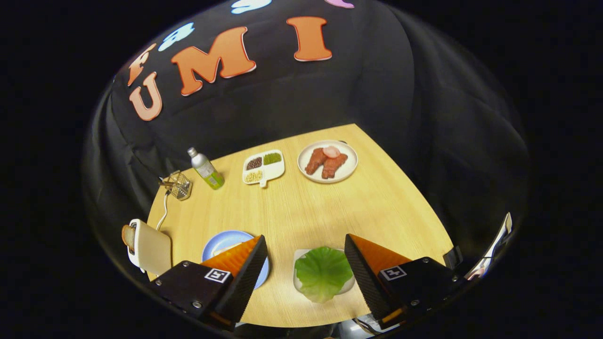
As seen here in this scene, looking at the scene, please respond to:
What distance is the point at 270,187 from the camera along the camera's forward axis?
50.0 cm

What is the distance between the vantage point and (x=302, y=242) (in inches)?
13.64

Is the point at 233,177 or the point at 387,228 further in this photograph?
the point at 233,177

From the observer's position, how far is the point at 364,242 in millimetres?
117

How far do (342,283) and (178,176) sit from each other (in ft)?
2.30

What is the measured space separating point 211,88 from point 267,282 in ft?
2.49

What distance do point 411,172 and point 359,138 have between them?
56.1 cm

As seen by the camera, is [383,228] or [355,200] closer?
[383,228]

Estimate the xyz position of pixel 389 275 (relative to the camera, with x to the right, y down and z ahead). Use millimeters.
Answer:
(47, 65, 60)

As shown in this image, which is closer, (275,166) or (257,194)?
(257,194)

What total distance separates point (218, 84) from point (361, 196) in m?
0.68

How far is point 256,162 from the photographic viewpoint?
1.959 ft

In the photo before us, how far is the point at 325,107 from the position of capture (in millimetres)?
597

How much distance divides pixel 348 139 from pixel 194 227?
2.297 feet

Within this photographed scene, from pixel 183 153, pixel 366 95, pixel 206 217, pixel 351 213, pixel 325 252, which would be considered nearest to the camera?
pixel 325 252

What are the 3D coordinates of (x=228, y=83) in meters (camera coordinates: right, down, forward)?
(-0.296, -0.404, 0.434)

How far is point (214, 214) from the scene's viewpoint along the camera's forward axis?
444mm

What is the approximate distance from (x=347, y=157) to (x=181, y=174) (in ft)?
2.24

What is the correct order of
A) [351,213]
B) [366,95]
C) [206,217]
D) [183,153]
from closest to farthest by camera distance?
[351,213] < [206,217] < [366,95] < [183,153]

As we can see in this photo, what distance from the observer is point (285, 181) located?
1.668 feet

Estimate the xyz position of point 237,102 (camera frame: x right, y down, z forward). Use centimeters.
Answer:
(-27.5, -33.8, 51.2)

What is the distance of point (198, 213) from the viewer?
0.46 metres

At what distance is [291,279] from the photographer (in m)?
0.28
